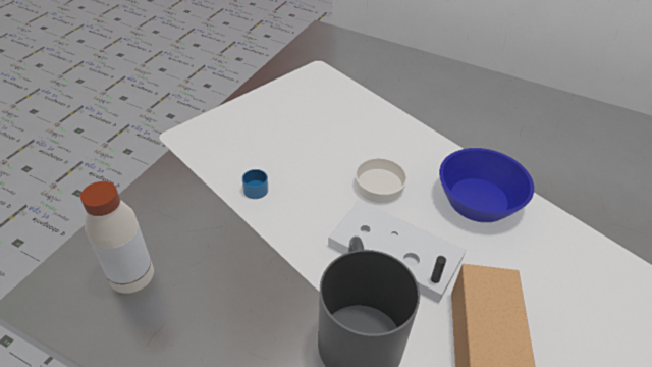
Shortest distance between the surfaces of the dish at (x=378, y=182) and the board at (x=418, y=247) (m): 0.017
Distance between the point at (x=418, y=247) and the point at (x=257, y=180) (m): 0.211
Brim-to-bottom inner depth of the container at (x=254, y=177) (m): 0.018
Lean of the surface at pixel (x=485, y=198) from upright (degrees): 90
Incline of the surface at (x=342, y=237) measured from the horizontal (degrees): 1
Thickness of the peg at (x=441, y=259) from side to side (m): 0.010
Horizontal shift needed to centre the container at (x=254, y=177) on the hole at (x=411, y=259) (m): 0.205
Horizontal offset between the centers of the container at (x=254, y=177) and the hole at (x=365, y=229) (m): 0.145
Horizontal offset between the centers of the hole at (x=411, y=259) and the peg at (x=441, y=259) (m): 0.032
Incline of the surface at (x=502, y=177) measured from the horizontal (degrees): 62
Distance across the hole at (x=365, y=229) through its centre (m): 0.012
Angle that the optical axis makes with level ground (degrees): 45
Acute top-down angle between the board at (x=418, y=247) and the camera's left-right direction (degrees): 32
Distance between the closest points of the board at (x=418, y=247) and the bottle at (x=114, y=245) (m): 0.184
